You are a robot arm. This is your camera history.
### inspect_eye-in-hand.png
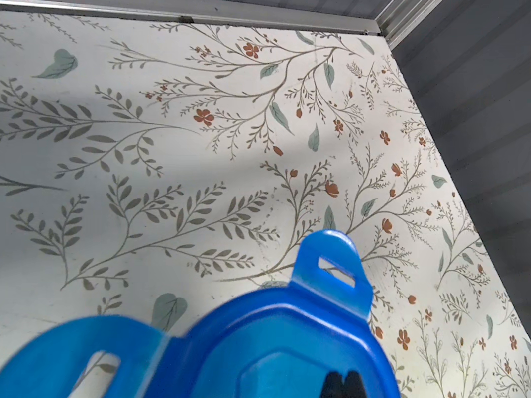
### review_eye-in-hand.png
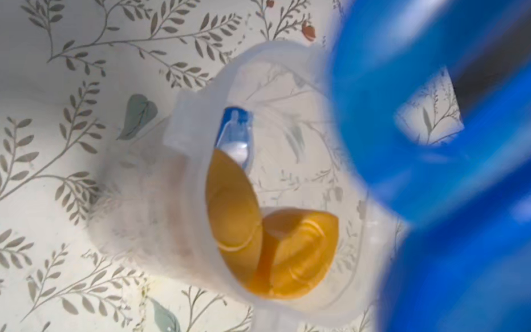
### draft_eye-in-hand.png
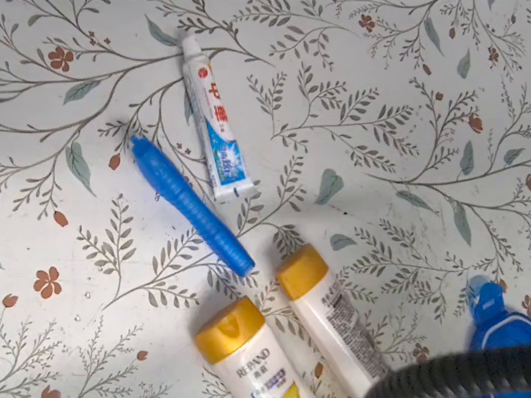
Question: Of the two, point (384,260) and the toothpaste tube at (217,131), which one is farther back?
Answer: Point (384,260)

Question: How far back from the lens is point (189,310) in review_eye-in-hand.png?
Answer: ~229 millimetres

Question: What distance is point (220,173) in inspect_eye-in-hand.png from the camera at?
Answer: ~272 millimetres

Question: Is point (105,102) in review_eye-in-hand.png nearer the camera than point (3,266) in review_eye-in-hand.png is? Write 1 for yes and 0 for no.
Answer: 0

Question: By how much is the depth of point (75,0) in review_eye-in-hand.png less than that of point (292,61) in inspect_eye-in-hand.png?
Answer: 137 millimetres

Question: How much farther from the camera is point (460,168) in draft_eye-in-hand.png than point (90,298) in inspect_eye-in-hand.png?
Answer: 260 millimetres

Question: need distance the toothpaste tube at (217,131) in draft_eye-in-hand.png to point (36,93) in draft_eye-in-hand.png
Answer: ~115 millimetres

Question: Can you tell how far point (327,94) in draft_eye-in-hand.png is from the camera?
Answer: ~414 millimetres

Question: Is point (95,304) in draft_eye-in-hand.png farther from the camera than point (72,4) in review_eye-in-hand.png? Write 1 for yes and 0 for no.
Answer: 1

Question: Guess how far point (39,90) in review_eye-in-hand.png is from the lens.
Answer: ~194 millimetres

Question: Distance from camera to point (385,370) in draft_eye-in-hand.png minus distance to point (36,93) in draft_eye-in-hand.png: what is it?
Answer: ~56 millimetres

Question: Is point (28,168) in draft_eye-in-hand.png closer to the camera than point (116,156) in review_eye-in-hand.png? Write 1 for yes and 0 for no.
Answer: 0

